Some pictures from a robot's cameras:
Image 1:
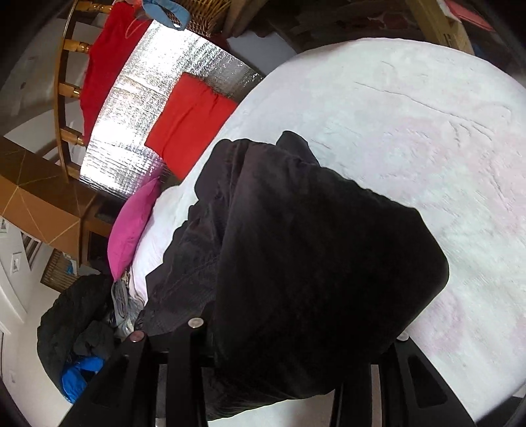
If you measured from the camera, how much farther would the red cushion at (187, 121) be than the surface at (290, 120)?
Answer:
42.8 cm
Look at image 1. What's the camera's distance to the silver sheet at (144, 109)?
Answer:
70.7 cm
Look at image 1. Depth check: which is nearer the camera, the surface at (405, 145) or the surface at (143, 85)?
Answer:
the surface at (405, 145)
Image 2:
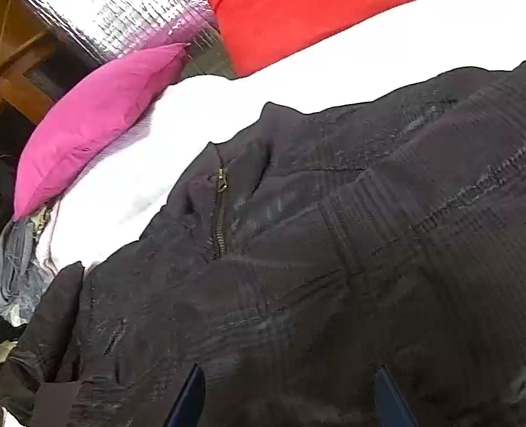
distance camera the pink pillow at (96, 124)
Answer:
50.0 cm
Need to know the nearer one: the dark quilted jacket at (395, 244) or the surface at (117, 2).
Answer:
the dark quilted jacket at (395, 244)
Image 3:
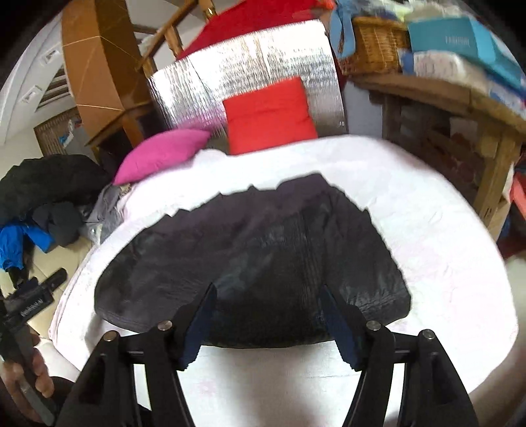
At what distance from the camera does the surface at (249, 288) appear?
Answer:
22.4 cm
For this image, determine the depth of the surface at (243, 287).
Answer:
22.7 cm
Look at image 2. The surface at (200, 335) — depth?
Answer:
20.7 cm
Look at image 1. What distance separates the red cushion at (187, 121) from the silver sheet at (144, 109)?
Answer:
30.0 cm
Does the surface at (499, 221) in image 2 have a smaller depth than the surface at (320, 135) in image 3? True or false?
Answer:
true
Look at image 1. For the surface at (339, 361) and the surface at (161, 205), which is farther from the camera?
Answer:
the surface at (161, 205)
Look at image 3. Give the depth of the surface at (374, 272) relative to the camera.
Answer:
19.9 cm
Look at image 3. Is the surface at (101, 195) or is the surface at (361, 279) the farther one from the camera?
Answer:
the surface at (101, 195)
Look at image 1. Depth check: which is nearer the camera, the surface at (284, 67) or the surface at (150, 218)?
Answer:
the surface at (284, 67)
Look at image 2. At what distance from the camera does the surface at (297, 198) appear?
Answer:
23.2 cm
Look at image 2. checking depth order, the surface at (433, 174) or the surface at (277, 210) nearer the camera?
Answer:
the surface at (433, 174)
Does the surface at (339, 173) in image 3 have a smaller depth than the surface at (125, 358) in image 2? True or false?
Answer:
false
